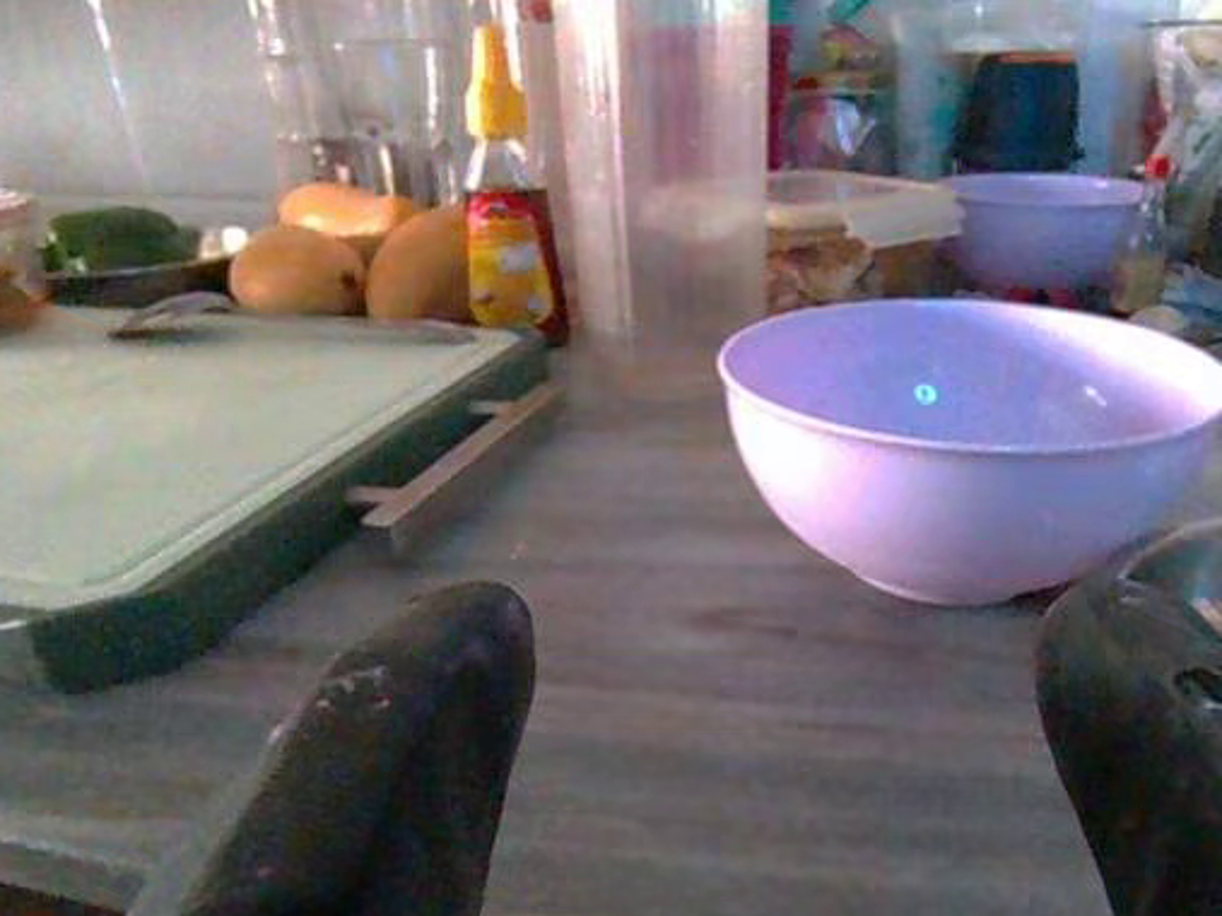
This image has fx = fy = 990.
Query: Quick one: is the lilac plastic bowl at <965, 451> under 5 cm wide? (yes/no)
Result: No.
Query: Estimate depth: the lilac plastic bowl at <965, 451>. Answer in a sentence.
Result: From the viewpoint of this photo, the lilac plastic bowl at <965, 451> is 22.0 cm away.
